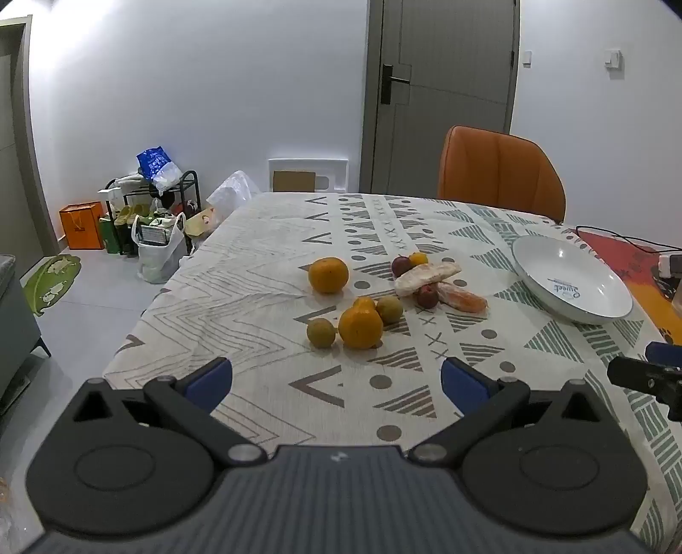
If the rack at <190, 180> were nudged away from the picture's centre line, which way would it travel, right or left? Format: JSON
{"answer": "left"}
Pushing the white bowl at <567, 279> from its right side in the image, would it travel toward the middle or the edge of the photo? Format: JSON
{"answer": "the middle"}
